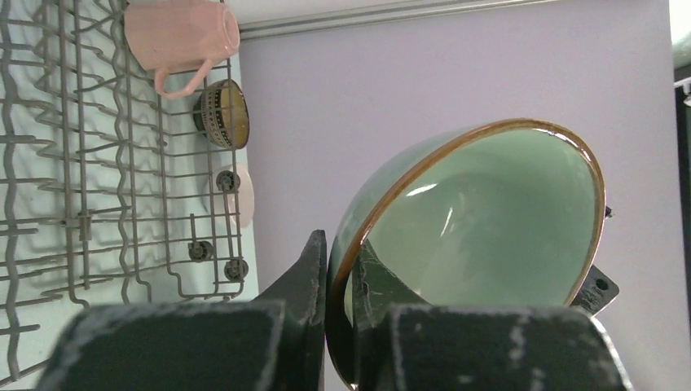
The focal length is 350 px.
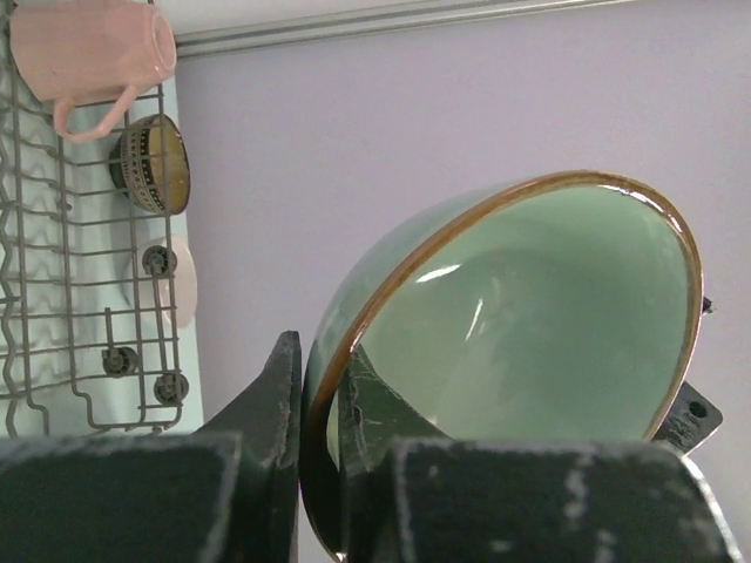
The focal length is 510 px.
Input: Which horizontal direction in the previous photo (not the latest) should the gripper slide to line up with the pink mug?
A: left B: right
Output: A
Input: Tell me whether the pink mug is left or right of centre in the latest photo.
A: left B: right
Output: A
